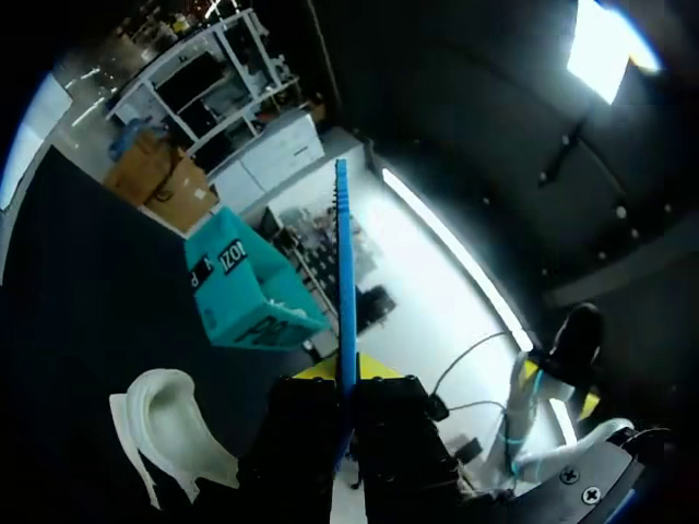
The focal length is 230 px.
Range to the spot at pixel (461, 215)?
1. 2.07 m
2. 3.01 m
2
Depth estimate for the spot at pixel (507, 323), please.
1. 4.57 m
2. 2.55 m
2
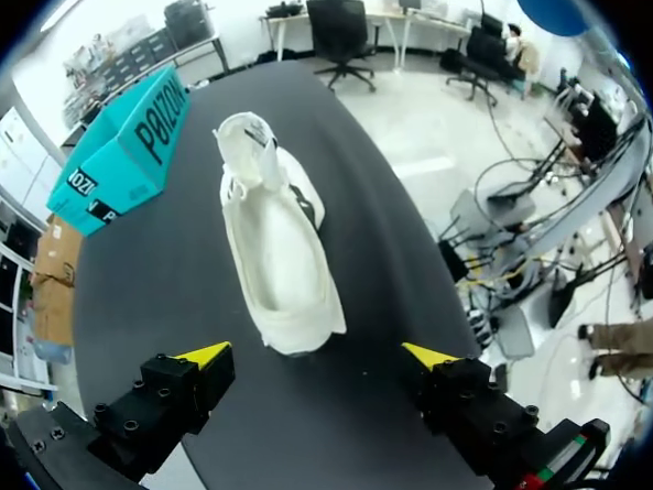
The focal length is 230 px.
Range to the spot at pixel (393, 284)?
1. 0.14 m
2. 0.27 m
2
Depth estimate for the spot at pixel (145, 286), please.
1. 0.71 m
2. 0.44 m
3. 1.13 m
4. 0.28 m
4
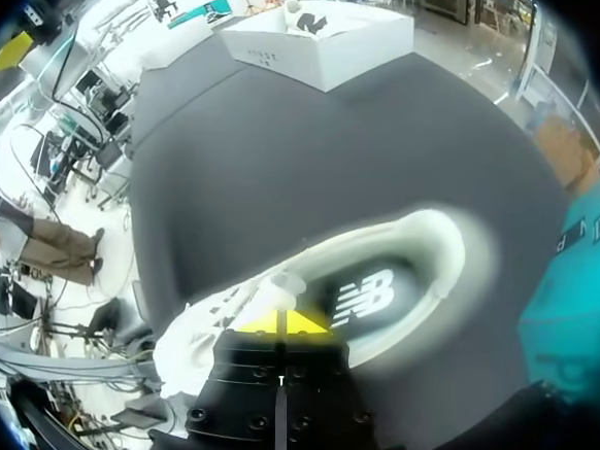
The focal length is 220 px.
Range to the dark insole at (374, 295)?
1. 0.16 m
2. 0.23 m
1
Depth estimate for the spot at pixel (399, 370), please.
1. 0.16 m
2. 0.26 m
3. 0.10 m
1
